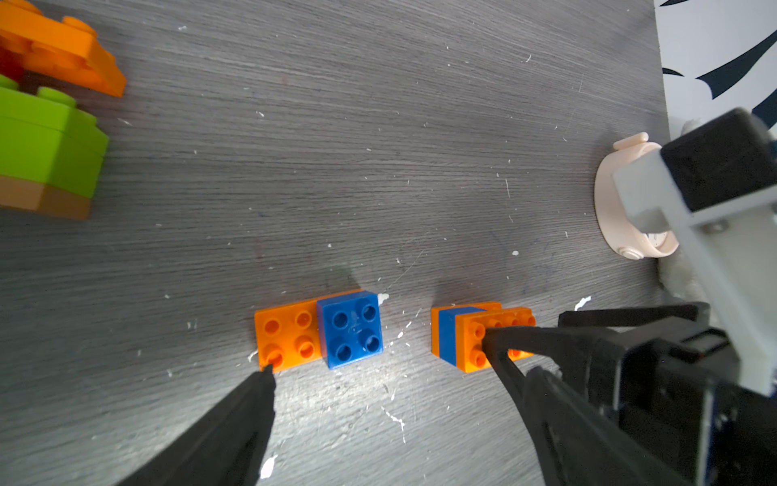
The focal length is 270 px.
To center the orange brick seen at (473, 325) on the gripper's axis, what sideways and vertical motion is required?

4.9cm to the right / 3.4cm down

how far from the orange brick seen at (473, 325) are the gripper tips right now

Approx. 8.7cm

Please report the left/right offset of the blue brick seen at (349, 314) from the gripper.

2.3cm to the left

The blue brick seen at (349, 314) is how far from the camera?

Approx. 14.4cm

